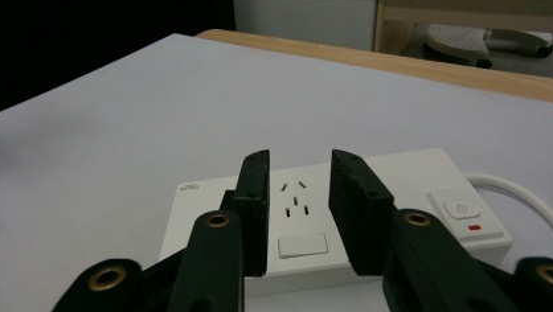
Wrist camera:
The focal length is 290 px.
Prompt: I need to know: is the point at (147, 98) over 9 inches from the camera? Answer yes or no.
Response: yes

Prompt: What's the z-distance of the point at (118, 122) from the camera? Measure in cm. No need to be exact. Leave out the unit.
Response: 36

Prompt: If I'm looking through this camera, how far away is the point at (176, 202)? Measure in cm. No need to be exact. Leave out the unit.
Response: 22

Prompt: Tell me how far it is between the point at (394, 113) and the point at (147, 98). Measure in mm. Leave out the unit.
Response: 324

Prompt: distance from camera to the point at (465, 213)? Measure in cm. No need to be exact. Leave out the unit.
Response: 18

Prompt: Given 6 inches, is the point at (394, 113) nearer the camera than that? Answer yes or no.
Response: no

